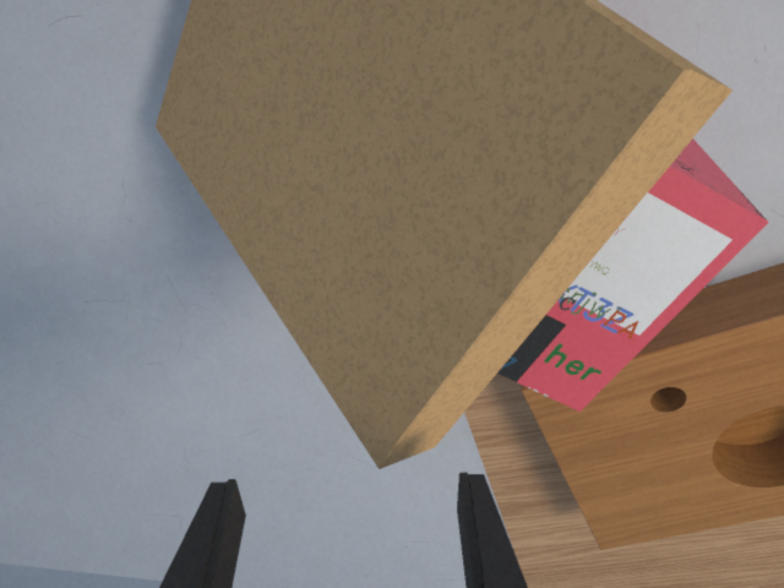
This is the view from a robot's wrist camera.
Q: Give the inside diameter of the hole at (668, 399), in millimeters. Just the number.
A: 13
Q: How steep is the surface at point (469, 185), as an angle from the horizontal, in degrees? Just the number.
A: 46
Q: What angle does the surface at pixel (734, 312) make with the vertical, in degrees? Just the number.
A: 0
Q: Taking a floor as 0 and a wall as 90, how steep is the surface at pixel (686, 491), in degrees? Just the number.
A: 0
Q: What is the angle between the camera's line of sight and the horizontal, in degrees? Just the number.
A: 56
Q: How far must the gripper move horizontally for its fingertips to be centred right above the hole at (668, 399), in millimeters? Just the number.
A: 122
